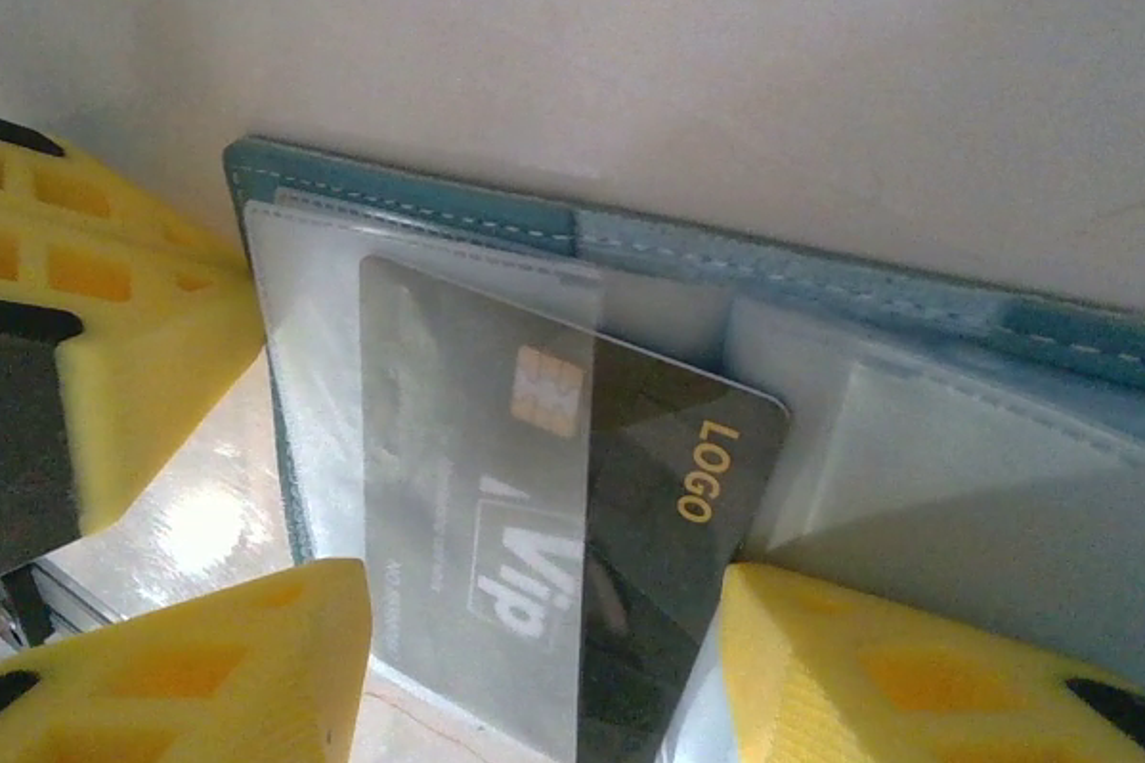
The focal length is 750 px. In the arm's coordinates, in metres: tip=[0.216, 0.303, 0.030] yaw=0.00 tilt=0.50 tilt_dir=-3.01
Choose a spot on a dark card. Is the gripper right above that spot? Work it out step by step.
Dark card: pixel (654, 519)
Spot straight below the gripper: (581, 543)
Error right in the image ~ 0.009 m
Error up in the image ~ 0.008 m
Image right, in the arm's axes = (cos(yaw), sin(yaw)) = (cos(0.00), sin(0.00)) = (1.000, 0.000)
Image up, in the arm's axes = (-sin(yaw), cos(yaw)) = (0.000, 1.000)
Move = error right * image right + error up * image up = 0.009 * (1.000, 0.000) + 0.008 * (0.000, 1.000) = (0.009, 0.008) m
New position = tip + move = (0.216, 0.303) + (0.009, 0.008) = (0.225, 0.311) m
Length of the move = sqrt(0.009**2 + 0.008**2) = 0.012 m
Lined up (within 0.02 m)? 0.012 < 0.02, so yes
